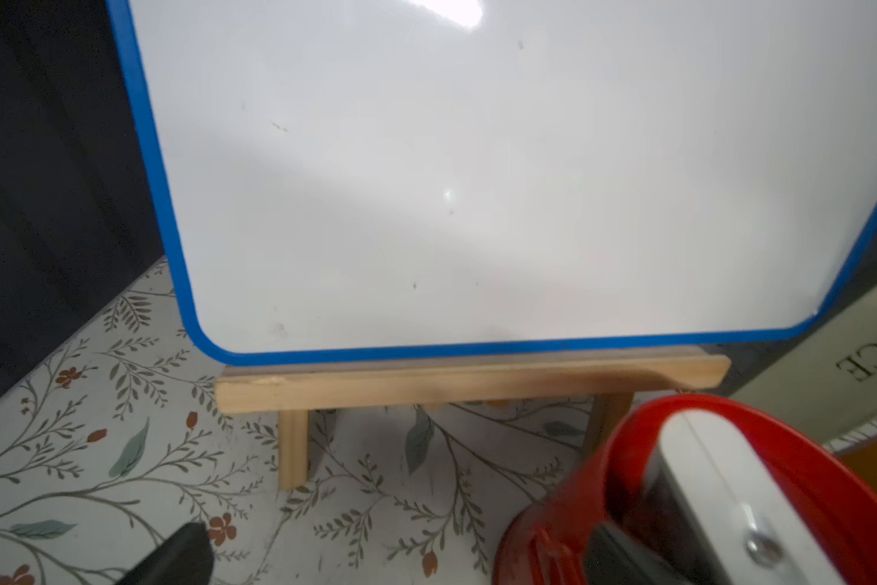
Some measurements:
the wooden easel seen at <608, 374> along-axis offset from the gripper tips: 0.082 m
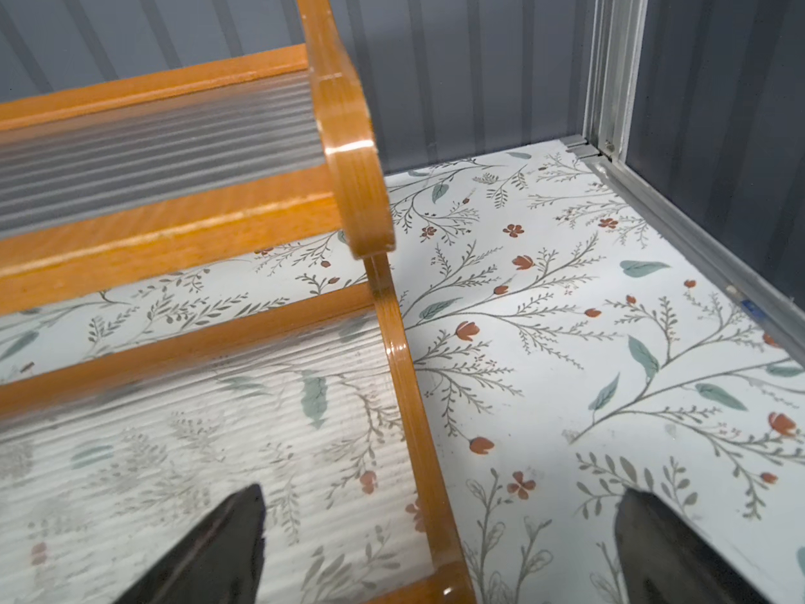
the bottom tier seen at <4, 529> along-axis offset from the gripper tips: 0.070 m
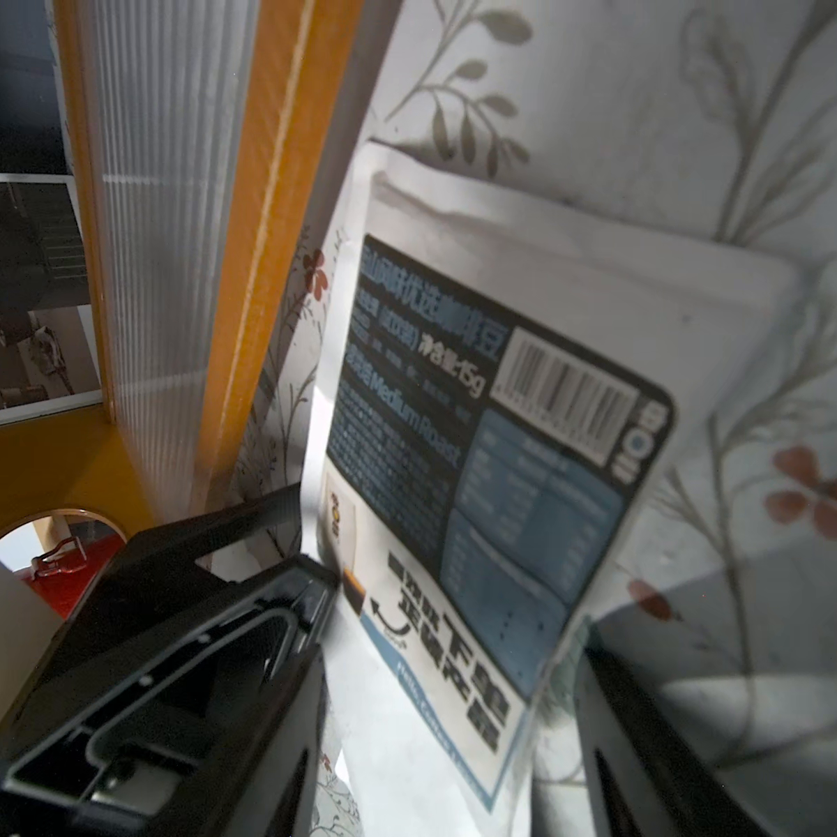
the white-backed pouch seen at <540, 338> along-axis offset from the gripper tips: 0.015 m
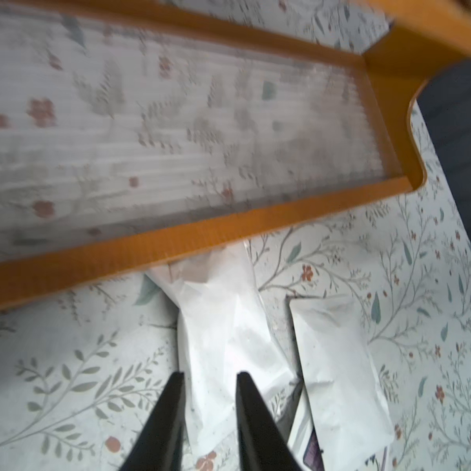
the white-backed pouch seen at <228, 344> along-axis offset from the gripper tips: 0.070 m
